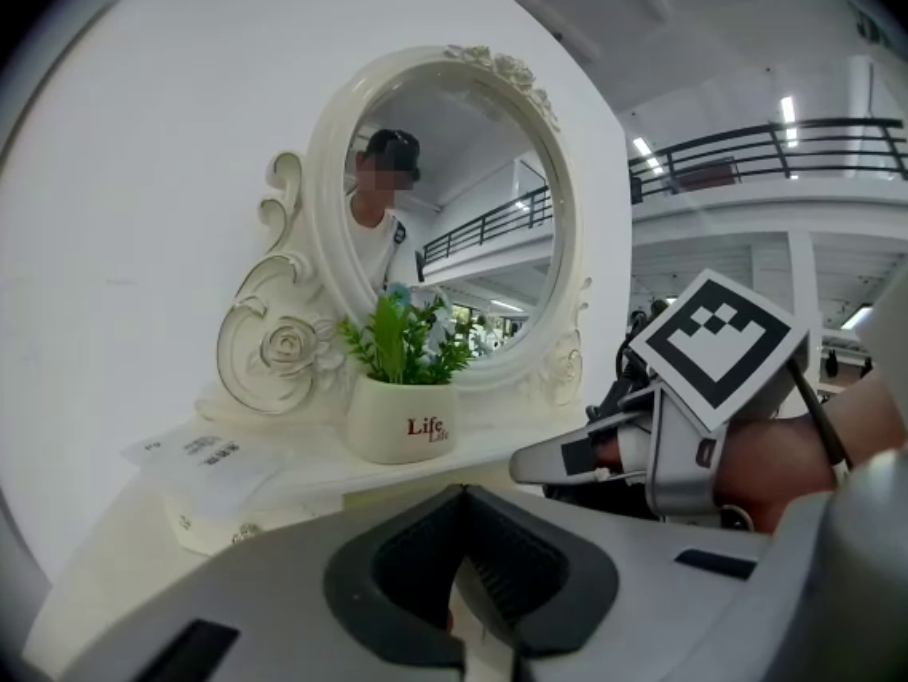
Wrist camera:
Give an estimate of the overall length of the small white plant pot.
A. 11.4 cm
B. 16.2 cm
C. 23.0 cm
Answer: A
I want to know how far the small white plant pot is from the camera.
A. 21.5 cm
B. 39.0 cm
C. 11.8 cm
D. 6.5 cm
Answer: A
